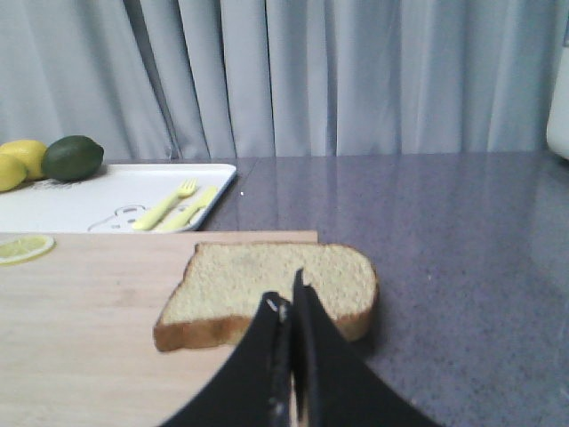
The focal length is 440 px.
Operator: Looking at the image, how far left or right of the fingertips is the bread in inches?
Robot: left by 2.0 inches
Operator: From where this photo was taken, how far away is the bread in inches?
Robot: roughly 11.0 inches
